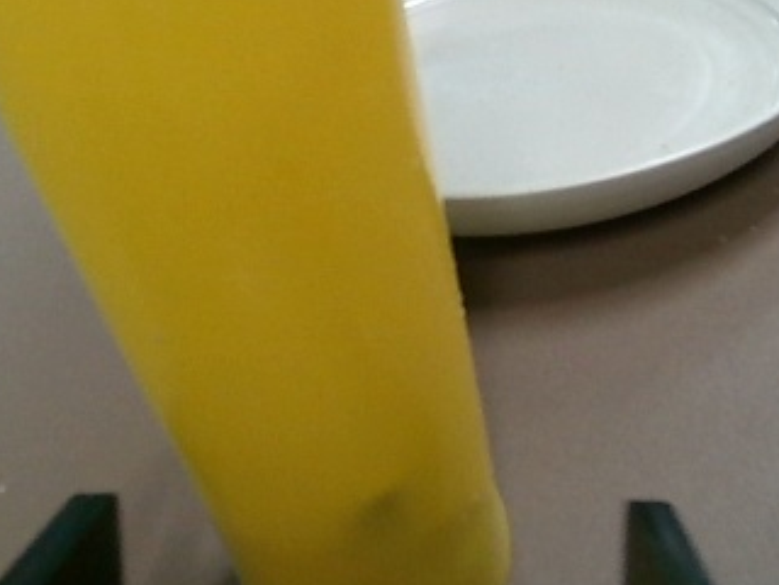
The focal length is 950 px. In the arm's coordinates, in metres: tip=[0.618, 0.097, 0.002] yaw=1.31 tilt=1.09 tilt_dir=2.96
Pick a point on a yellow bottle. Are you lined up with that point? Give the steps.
Yellow bottle: pixel (205, 118)
Where the gripper would land if lowered straight down: (388, 554)
Gap right in the picture ≈ 0.004 m
Gap up in the picture ≈ -0.023 m (measured in the arm's xy plane; from this camera angle, the point appears above the landing spot)
Picture right, in the arm's axes = (cos(yaw), sin(yaw)) = (cos(1.31), sin(1.31)) = (0.258, 0.966)
Picture up, in the arm's axes = (-sin(yaw), cos(yaw)) = (-0.966, 0.258)
Move = gap right · picture right + gap up · picture up = 0.004 · (0.258, 0.966) + (-0.023) · (-0.966, 0.258) = (0.023, -0.002) m
Goal = tip + move = (0.618, 0.097) + (0.023, -0.002) = (0.641, 0.095) m
Length of the move = √(0.023² + (-0.002)²) = 0.023 m
Lined up (within 0.02 m)? 0.023 ≥ 0.02, so no
